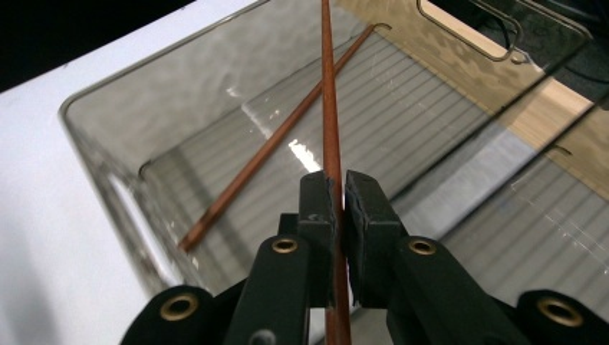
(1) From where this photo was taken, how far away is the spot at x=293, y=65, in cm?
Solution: 26.4 centimetres
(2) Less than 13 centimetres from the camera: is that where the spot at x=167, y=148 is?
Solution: No
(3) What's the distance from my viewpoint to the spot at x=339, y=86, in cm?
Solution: 26.1 centimetres
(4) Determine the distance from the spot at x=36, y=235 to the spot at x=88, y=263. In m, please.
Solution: 0.050 metres
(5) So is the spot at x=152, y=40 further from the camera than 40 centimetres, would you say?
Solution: No
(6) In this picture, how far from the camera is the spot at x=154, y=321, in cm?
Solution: 5.2 centimetres
